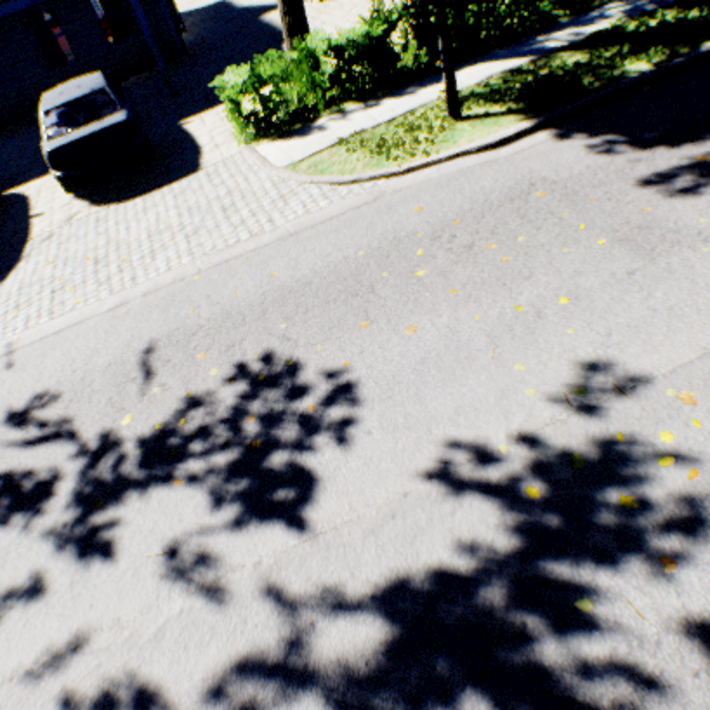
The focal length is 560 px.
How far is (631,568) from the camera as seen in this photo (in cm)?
367

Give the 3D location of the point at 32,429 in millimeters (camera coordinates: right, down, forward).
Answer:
(-3530, 804, 5826)

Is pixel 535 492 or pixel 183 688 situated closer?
pixel 183 688

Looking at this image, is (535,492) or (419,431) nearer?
(535,492)

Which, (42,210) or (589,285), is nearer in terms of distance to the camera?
(589,285)

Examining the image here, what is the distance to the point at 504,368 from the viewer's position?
5003 mm

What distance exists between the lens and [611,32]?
9.58m

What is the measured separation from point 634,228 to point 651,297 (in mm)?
1132

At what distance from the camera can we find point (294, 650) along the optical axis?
3.71m

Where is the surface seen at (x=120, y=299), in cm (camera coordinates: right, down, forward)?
(-322, -77, 731)

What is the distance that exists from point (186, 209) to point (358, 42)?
173 inches

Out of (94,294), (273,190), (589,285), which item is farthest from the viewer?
(273,190)

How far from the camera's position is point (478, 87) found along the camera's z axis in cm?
934

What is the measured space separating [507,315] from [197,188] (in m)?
6.28

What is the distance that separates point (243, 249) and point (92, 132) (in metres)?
4.55

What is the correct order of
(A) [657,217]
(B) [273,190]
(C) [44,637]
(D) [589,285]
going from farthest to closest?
1. (B) [273,190]
2. (A) [657,217]
3. (D) [589,285]
4. (C) [44,637]

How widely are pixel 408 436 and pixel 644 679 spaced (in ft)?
7.02

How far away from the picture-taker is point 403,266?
641 centimetres

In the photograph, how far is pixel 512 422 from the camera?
15.1 ft

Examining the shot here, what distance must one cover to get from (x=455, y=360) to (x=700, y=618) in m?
2.53

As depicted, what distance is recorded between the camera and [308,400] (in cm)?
525

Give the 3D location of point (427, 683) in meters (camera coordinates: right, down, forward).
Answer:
(0.41, 1.93, 3.44)

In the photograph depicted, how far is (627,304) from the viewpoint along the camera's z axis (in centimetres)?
524
